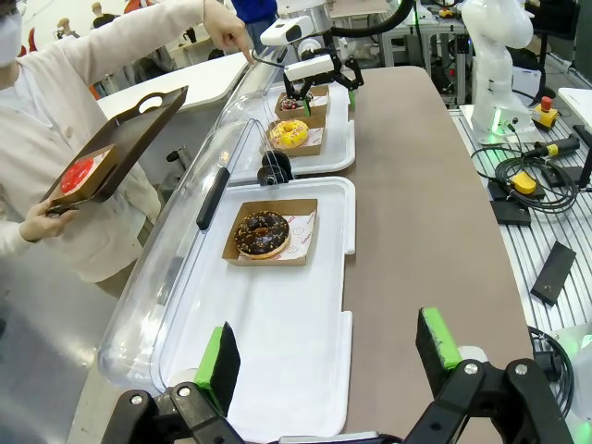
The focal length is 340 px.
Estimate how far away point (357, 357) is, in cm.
40.2
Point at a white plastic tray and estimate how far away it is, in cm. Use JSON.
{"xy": [287, 318], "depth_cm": 45.9}
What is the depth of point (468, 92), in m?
2.31
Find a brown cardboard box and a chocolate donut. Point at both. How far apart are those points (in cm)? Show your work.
Brown cardboard box: pixel (297, 207), depth ≈ 58.4 cm
Chocolate donut: pixel (262, 235), depth ≈ 54.5 cm
Gap in the image plane ≈ 7.4 cm
Depth gap = 58.4 - 54.5 = 3.9 cm
Distance = √(gap in the image plane² + depth gap²) = √(7.4² + 3.9²) = 8.4 cm
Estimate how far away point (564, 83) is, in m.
2.42
